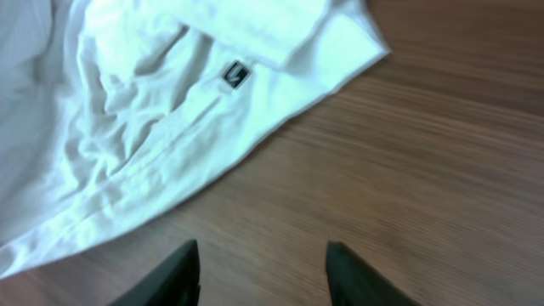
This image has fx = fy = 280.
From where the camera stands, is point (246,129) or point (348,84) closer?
Point (348,84).
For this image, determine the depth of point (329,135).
0.19 metres.
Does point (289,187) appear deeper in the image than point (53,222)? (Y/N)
N.
